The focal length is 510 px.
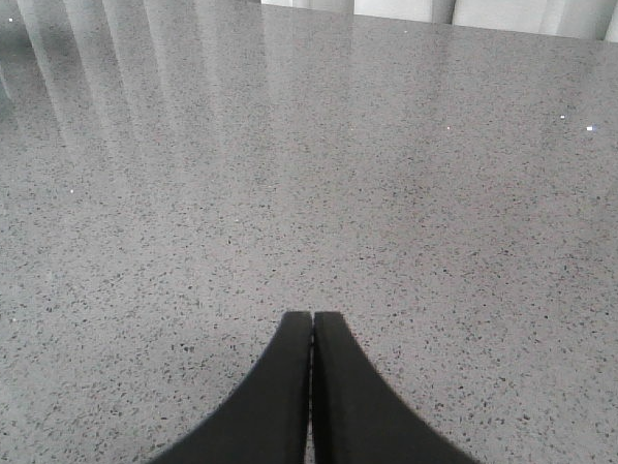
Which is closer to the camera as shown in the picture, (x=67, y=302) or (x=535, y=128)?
(x=67, y=302)

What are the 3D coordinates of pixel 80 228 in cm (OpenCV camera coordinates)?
(-17.6, -0.2, 39.5)

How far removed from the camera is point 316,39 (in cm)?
64.3

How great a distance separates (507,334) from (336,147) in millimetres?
230

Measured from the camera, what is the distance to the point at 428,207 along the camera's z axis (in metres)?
0.411

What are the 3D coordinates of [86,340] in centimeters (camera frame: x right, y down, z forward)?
(-13.9, 6.8, 32.2)

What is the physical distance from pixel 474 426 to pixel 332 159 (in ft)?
0.841

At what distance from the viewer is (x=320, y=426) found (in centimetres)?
8.9

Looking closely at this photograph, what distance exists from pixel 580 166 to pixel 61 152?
0.465 m

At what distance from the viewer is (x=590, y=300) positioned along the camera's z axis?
342 mm

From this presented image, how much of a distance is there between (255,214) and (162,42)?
0.353 metres

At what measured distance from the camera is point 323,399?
0.085 metres

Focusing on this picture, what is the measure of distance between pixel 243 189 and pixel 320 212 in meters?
0.071

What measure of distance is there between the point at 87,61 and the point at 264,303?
427 mm

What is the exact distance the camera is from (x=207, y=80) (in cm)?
56.9

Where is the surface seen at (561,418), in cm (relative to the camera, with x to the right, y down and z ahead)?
(13.9, 10.2, 28.3)

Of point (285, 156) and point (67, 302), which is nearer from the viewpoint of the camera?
point (67, 302)

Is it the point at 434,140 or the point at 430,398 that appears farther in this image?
the point at 434,140

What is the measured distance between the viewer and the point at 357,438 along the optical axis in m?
0.067

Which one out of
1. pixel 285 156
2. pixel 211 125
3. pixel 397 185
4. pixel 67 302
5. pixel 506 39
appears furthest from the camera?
pixel 506 39

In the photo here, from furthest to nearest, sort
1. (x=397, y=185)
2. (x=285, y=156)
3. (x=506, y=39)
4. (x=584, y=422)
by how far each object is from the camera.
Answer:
(x=506, y=39)
(x=285, y=156)
(x=397, y=185)
(x=584, y=422)

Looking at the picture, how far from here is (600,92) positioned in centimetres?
54.0

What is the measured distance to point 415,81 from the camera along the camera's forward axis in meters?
0.562
